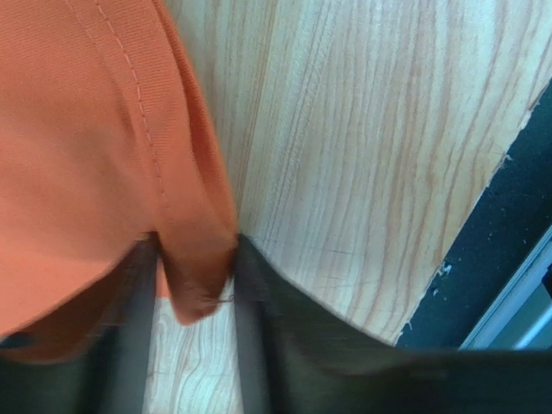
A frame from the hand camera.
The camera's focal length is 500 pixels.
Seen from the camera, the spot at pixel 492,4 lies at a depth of 11 cm.
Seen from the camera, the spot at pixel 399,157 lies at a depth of 13 cm.
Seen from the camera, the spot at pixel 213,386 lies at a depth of 21 cm.
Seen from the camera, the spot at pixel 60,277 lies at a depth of 16 cm.
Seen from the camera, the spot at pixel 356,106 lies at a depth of 12 cm.
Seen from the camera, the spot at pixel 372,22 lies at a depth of 11 cm.
